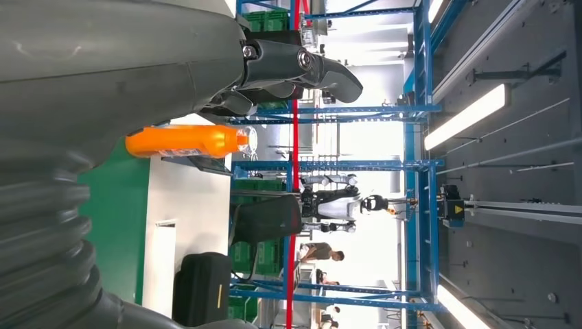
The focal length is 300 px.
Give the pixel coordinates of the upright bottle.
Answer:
(189, 140)

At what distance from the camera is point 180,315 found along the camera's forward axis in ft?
3.239
